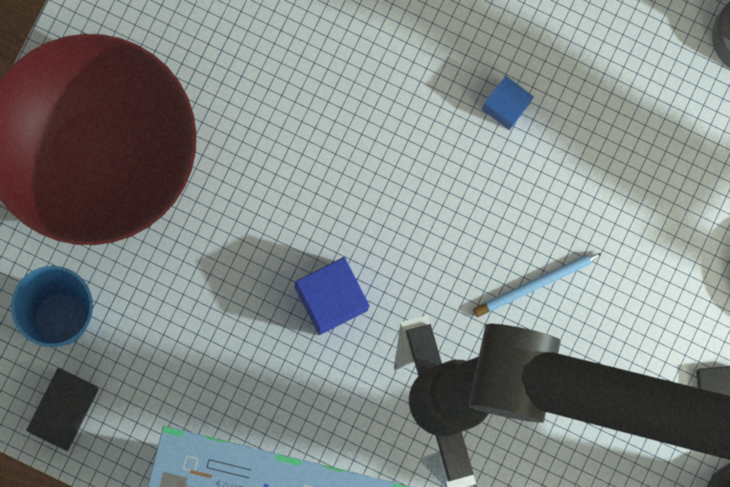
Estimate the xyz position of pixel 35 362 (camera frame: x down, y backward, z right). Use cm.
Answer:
(11.0, -246.1, -30.4)

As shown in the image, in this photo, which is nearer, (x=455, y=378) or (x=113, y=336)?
(x=455, y=378)

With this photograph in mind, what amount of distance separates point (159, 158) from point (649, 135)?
0.46m

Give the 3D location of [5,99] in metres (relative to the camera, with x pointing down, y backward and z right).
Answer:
(-0.132, -2.442, -0.329)

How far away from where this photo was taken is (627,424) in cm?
199.4

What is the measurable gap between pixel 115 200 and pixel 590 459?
1.645 feet

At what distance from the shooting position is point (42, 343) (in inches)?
92.85

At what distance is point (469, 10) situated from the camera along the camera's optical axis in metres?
2.52

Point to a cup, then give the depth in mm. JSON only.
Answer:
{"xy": [52, 306], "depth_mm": 2465}

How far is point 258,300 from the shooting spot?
2.48m

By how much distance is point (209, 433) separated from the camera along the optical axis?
2460mm

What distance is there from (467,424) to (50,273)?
434 mm

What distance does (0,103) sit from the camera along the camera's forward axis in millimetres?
2436

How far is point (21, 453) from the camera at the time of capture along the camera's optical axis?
2.45 meters

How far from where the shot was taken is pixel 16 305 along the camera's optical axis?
2371 mm

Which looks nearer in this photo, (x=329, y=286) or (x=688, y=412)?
(x=688, y=412)

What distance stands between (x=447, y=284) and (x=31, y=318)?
0.39 meters

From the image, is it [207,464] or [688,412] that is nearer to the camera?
[688,412]
